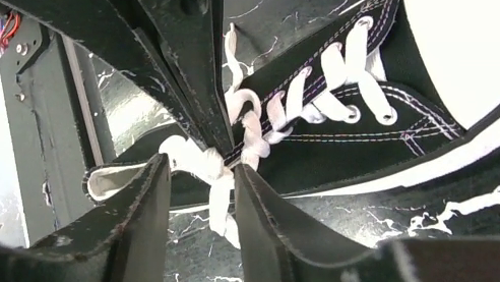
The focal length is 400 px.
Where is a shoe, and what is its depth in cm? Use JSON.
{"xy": [403, 92], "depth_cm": 16.7}
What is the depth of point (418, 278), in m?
0.032
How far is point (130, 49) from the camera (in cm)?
11.8
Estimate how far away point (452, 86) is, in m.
0.159
